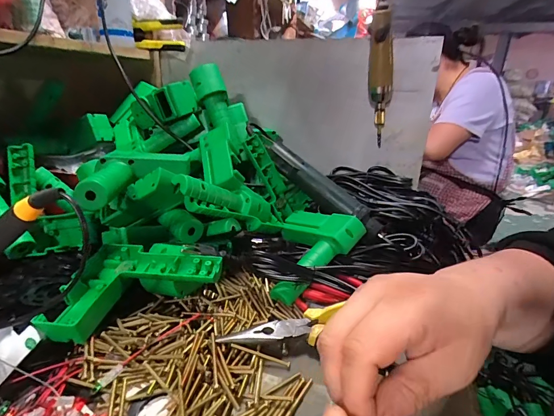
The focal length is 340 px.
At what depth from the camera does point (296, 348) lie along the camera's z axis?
0.336 metres

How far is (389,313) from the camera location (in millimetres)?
176

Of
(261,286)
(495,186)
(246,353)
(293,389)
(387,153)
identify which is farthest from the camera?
(495,186)

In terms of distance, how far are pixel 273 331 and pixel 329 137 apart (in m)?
0.546

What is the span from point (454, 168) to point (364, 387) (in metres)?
1.162

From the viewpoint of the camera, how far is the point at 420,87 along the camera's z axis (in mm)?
631

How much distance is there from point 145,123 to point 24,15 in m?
0.228

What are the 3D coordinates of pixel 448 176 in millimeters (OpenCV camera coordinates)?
(607, -112, 1216)

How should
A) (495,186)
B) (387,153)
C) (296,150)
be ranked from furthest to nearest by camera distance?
(495,186)
(296,150)
(387,153)

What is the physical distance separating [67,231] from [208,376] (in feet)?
1.029

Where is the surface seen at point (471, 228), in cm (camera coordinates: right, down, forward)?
(68.6, 7.1, 121.5)

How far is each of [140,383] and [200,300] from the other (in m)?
0.111

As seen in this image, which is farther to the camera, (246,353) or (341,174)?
(341,174)

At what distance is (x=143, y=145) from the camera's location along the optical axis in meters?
0.564

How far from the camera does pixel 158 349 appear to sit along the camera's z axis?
0.302 meters

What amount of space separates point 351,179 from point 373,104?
14.9 cm

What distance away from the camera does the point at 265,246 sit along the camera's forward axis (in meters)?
0.512

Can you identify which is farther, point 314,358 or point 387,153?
point 387,153

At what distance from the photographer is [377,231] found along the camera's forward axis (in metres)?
0.498

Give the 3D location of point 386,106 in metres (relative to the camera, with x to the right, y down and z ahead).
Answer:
(0.202, -0.188, 0.635)

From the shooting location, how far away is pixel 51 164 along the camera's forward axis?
54.9 centimetres

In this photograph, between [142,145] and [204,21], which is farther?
[204,21]

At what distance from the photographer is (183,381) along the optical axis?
27.5 centimetres
